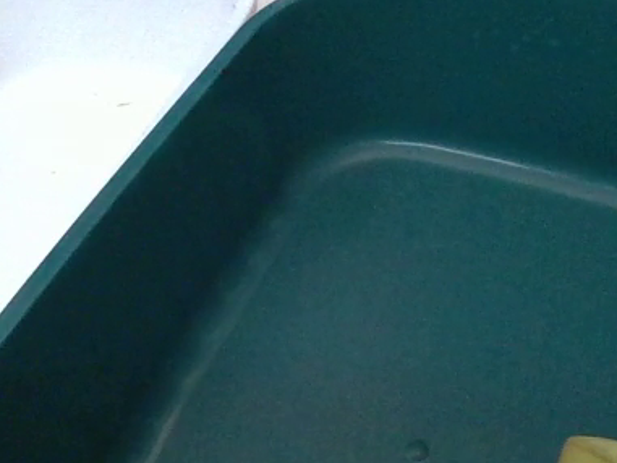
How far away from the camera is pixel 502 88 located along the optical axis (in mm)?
210

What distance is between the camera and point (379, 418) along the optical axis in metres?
0.17

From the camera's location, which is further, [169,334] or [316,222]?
[316,222]

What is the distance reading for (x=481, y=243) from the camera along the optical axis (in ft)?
0.69

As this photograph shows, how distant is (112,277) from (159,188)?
0.086 feet

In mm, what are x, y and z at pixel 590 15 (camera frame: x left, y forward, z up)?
(-78, 188, 60)

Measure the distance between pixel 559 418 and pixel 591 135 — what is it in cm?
9.0

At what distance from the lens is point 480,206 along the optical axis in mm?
221

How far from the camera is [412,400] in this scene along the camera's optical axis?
0.581 feet

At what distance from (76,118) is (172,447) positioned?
0.17m

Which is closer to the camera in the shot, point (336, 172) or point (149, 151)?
point (149, 151)

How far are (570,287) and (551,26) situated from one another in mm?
76

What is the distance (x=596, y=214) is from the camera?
0.21 metres

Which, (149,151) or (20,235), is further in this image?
(20,235)

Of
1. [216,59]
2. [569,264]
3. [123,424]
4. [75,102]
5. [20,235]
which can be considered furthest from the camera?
[75,102]

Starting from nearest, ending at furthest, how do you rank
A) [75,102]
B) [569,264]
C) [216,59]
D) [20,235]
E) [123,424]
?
[123,424] < [216,59] < [569,264] < [20,235] < [75,102]

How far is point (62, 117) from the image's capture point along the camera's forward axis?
0.28 m

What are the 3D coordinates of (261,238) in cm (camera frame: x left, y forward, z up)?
(1.6, 20.9, -0.2)

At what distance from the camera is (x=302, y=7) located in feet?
0.64

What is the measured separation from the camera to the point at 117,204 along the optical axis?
0.465ft

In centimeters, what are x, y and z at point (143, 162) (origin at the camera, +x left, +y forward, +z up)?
(4.1, 15.4, 1.7)

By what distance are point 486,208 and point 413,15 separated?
67mm

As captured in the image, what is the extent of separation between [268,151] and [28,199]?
10.6 centimetres
